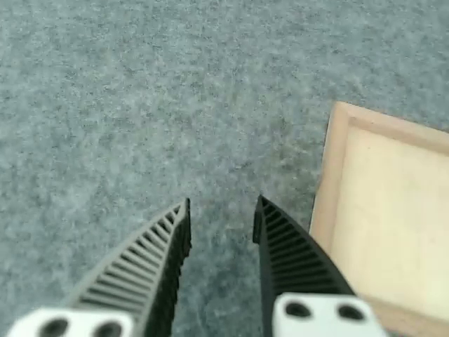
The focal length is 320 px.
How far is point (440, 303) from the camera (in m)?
0.157
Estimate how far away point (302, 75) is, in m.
0.219
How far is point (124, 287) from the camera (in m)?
0.085
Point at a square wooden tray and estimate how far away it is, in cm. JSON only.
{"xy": [381, 217], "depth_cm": 17.5}
